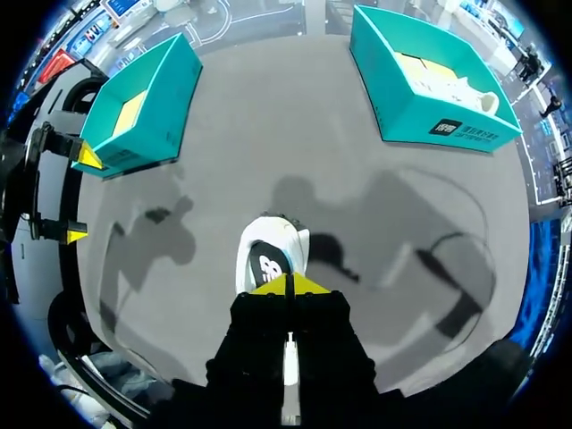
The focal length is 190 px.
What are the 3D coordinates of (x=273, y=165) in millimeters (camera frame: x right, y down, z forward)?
(-28, -69, 317)

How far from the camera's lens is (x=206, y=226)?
1.030ft

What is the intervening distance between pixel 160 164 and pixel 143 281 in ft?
0.894

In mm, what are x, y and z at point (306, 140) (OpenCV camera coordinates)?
(28, -115, 318)

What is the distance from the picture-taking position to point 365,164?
0.301 m

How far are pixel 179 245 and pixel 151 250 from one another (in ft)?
0.286

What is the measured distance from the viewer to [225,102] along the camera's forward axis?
0.351 metres

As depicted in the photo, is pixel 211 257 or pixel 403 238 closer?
pixel 403 238

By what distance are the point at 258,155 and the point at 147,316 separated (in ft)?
1.506

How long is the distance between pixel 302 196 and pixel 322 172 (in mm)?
51

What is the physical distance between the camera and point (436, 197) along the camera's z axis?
10.95 inches

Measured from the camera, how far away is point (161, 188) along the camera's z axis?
1.110ft

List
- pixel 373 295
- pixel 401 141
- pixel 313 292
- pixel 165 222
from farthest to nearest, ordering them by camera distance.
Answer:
pixel 165 222
pixel 401 141
pixel 373 295
pixel 313 292

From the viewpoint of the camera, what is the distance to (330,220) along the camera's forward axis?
29.5 centimetres

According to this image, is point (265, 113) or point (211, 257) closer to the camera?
point (211, 257)

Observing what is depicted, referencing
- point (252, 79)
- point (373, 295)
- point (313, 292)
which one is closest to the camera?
point (313, 292)

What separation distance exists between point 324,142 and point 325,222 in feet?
0.450

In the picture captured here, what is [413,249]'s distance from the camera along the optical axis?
0.891ft

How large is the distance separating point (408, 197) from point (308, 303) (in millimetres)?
294

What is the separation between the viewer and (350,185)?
29.9 centimetres

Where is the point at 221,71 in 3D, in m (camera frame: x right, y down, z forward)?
(-0.177, -0.346, 0.372)

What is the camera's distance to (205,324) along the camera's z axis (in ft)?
0.940

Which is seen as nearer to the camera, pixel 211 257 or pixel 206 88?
pixel 211 257
